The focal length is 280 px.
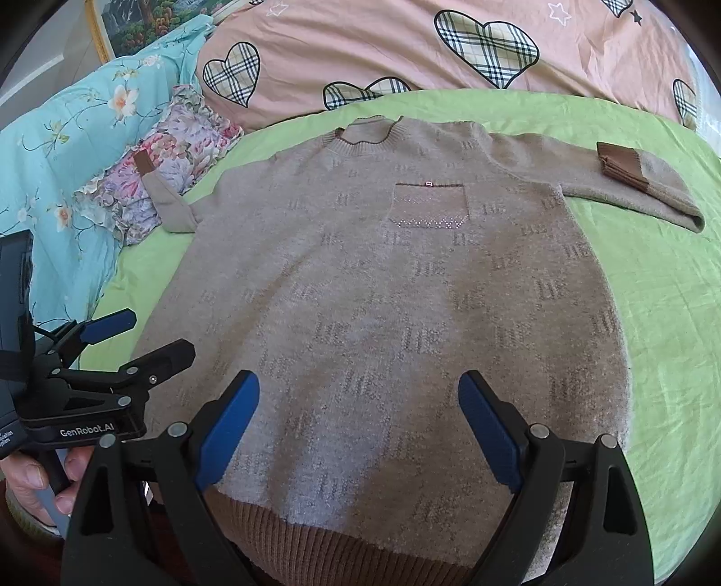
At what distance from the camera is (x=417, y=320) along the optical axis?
0.625 ft

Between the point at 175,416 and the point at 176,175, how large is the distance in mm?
603

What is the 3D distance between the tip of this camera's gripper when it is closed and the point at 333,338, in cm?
7.0

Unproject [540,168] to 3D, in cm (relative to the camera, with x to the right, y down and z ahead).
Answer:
(22.6, -15.9, 26.1)

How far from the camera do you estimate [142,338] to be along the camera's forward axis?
26.4cm

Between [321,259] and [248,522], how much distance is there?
0.229m

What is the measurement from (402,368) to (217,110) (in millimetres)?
813

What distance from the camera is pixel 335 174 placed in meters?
0.358

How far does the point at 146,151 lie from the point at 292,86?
381 millimetres

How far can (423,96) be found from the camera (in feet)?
1.415

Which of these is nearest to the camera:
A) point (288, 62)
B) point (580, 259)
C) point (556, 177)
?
point (580, 259)

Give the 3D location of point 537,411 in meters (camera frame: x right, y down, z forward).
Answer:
(0.097, 0.061, 0.116)

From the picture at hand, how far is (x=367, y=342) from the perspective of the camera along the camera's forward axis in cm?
18.9

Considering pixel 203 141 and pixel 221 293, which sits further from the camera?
pixel 203 141

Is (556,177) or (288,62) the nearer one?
(556,177)

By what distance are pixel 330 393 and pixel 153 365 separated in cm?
11.0

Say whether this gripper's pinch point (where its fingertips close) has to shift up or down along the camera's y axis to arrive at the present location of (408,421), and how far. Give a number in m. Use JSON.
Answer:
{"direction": "down", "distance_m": 0.037}

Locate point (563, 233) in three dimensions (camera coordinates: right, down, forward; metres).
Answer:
(0.173, -0.053, 0.181)

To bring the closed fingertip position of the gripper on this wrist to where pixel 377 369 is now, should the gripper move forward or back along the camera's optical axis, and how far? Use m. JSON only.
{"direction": "forward", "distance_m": 0.046}

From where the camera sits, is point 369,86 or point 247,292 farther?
point 369,86

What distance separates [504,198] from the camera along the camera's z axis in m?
0.241

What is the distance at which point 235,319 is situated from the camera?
234 mm

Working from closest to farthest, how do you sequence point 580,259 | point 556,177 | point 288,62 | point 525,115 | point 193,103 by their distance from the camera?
point 580,259 → point 556,177 → point 525,115 → point 288,62 → point 193,103

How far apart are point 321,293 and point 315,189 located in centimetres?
18.6

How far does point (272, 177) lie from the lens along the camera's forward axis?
1.336ft

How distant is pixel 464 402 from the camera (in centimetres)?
10.0

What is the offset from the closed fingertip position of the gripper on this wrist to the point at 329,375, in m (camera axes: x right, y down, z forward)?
(-0.020, 0.016, 0.050)
